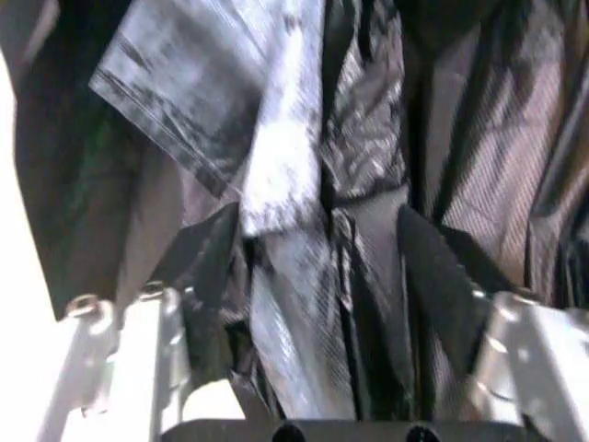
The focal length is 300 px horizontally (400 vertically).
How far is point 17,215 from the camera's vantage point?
200mm

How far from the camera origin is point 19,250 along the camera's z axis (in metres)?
0.210
